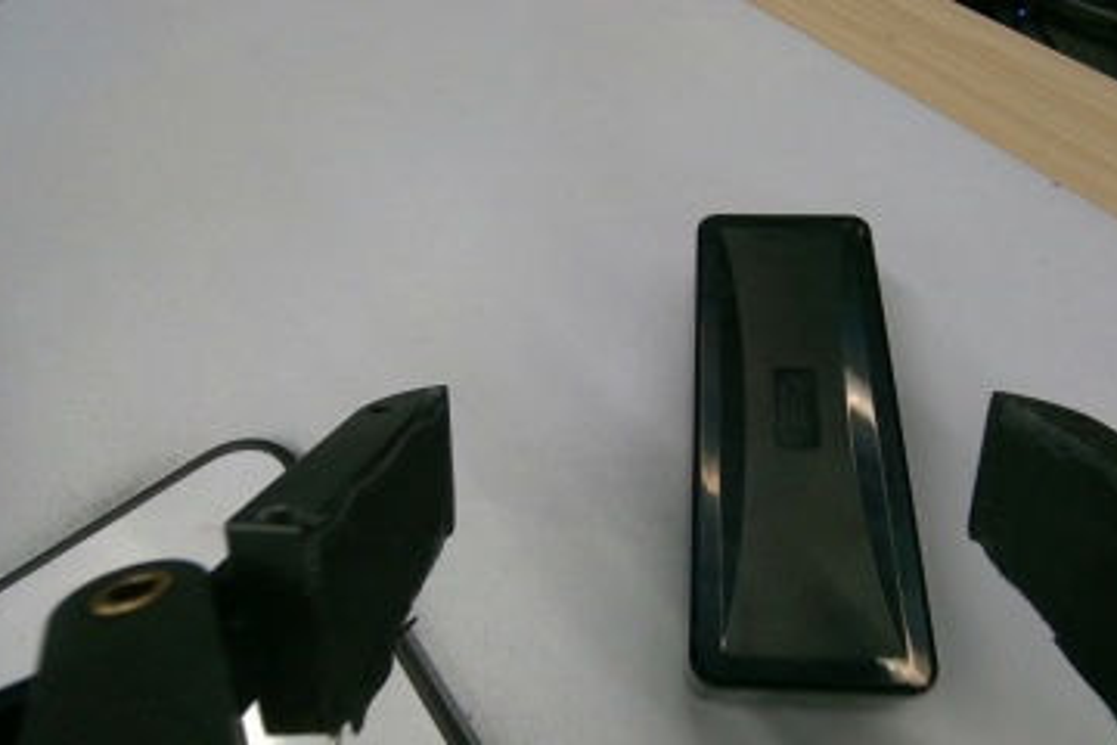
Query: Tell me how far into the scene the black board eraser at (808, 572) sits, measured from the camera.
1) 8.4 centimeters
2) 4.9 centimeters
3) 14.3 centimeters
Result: 3)
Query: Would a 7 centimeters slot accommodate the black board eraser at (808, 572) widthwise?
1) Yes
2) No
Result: 1)
